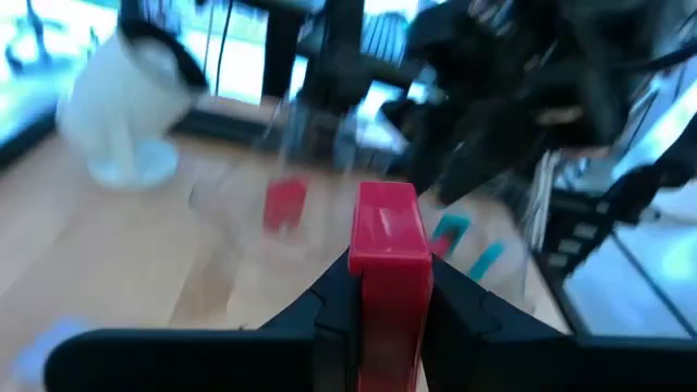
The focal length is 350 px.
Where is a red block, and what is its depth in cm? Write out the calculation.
Location: (388, 255)
Endpoints: (362, 286), (431, 286)
Size in pixels = 431 - 362 = 69 px
True size ≈ 1.5 cm
Depth = focal length · true size / size in pixels = 350 · 1.5 / 69 = 7.6 cm
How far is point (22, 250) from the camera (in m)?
0.344
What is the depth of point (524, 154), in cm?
24.8
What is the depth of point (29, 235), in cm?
35.8
